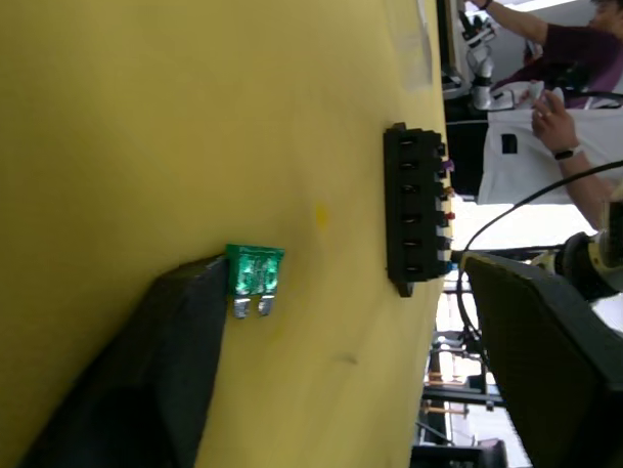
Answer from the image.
> depth from camera for the point at column 102, row 359
Answer in centimeters. A rough figure will do.
6 cm
> Judging from the image, how far is the point at column 168, row 156 from the point at column 391, row 173, in centimeters? A rough figure will do.
19 cm
> How far does the camera sit from the point at column 180, row 186, in centimeters? A rough figure will do.
9 cm
> Which is the closer of the two, the point at column 171, row 128 or the point at column 391, row 173?
the point at column 171, row 128
> From the camera's point of view, is the point at column 78, row 159 more than 10 cm away?
no
> Of the point at column 293, row 253 and the point at column 168, row 156, which has the smaller depth?
the point at column 168, row 156
